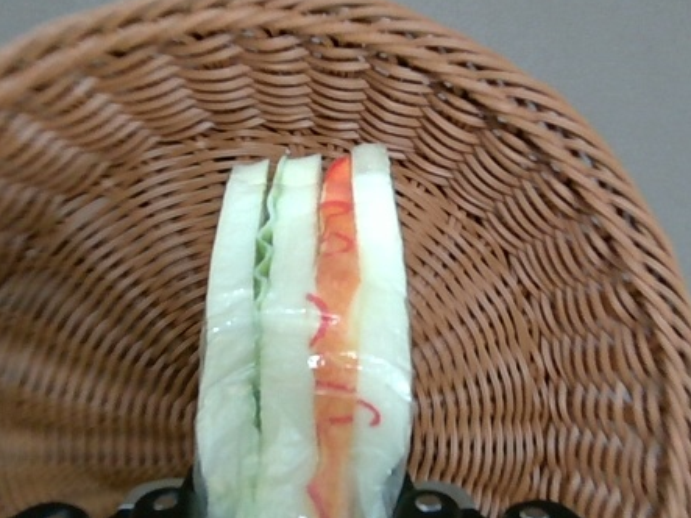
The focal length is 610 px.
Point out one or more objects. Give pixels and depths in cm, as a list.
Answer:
- basket (535,284): 22.3 cm
- sandwich (309,395): 13.6 cm

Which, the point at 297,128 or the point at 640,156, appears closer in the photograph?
the point at 297,128

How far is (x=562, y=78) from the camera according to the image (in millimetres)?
244

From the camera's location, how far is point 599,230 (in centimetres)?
19.5

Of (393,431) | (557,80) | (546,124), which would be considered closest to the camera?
(393,431)

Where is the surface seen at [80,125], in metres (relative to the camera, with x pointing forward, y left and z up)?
(0.194, 0.085, 0.043)

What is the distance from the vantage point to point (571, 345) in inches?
8.67

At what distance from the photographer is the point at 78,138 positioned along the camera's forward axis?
0.198m

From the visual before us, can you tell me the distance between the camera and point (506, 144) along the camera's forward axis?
19.6 cm

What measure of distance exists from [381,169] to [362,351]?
5.6cm

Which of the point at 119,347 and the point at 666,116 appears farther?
the point at 666,116

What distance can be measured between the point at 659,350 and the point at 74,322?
0.668 feet

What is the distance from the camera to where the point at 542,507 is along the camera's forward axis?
11.3cm

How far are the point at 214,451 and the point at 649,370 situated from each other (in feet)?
0.487

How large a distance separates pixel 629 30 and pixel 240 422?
22.0cm

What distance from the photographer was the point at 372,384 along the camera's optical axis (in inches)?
5.43

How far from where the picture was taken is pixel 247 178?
171 mm

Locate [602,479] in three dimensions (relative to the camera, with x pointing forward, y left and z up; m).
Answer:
(0.216, -0.093, -0.080)
